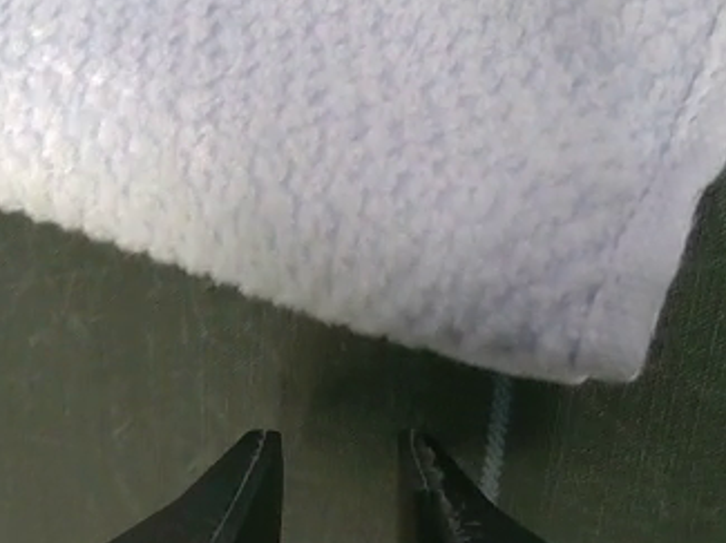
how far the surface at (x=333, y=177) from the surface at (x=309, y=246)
about 0.010 m
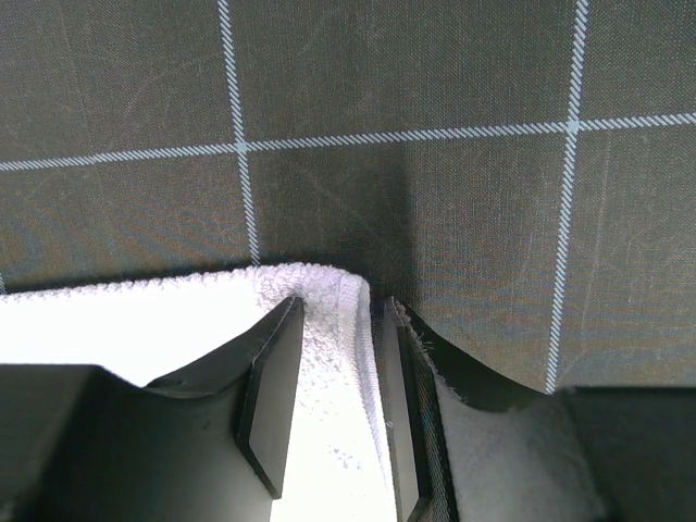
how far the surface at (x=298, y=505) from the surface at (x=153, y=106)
about 0.165 m
